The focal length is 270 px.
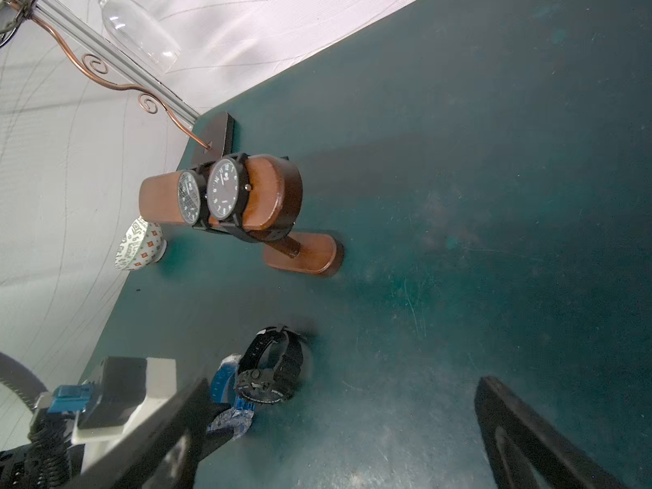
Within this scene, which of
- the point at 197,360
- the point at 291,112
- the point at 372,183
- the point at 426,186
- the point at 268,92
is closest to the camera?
the point at 426,186

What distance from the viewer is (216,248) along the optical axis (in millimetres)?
492

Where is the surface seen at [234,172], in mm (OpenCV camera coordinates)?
(-60, -45, 187)

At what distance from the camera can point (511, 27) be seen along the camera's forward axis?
29.5cm

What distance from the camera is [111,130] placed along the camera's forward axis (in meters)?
0.699

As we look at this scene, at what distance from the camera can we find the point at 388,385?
0.778 ft

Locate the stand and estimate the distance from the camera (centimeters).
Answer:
(274, 190), 17.3 centimeters

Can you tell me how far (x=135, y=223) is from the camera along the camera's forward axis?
0.633 metres

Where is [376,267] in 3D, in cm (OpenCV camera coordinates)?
(5.4, 2.3, 28.7)

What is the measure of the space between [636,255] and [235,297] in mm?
419

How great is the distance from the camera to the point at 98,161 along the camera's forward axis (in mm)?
678

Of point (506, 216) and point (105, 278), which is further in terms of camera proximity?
point (105, 278)

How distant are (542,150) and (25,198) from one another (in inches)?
34.33

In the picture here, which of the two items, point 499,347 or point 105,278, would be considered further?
point 105,278

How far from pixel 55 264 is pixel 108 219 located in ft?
0.434

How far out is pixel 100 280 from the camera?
26.86 inches

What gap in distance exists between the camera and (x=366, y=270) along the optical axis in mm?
293

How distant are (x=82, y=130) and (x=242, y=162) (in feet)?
2.333
